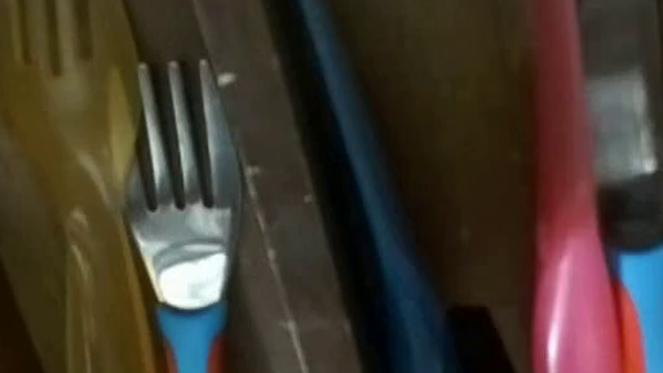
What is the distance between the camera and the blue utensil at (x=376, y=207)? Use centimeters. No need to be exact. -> 16
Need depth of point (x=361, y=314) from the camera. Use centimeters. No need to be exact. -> 16
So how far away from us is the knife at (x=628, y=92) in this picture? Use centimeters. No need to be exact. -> 16
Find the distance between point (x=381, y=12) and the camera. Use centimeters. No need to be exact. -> 17
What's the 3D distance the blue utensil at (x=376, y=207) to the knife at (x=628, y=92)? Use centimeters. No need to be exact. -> 5
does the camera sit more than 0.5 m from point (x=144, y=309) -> No.
